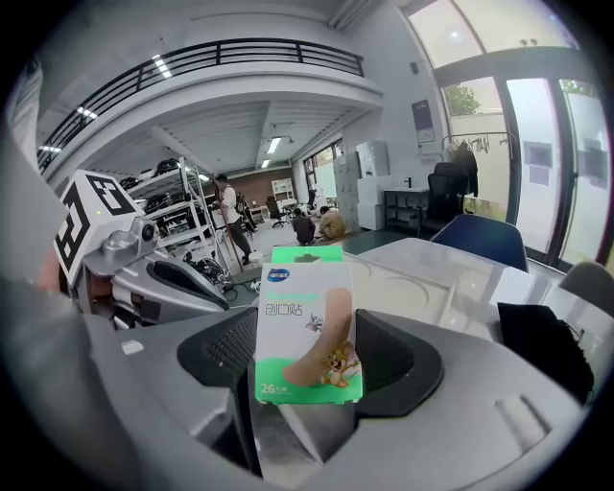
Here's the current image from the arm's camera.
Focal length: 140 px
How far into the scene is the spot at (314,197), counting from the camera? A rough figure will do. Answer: approximately 166in
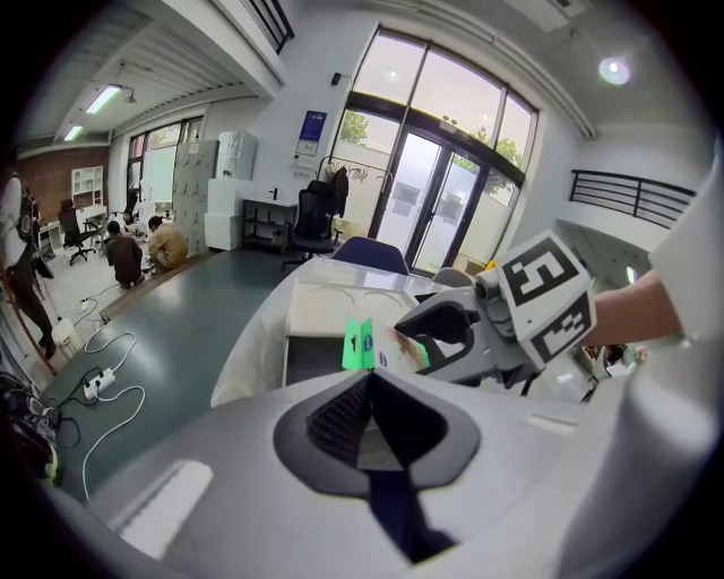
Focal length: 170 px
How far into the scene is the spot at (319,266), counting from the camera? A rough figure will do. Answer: approximately 23in
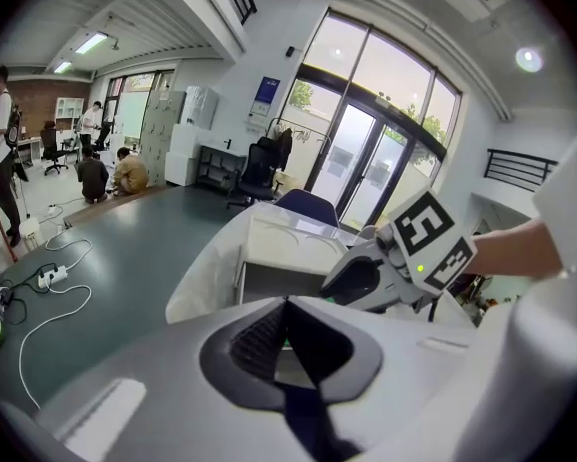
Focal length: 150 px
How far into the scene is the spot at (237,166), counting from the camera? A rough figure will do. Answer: approximately 89in
